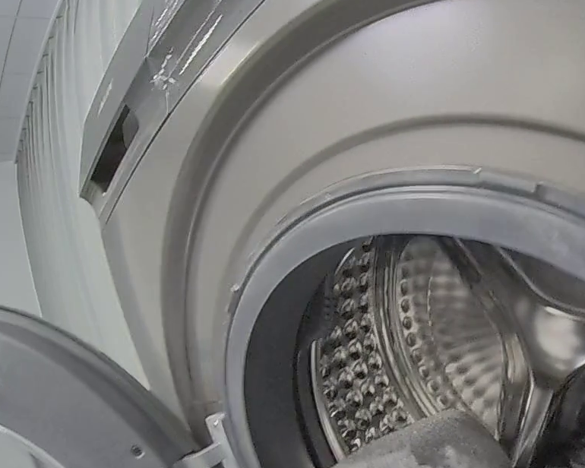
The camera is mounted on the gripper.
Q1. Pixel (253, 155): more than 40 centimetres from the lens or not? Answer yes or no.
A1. no

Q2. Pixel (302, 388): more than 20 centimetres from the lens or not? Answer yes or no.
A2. yes

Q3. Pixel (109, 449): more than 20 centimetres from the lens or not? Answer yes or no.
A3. yes

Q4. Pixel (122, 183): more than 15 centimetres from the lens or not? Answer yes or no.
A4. yes

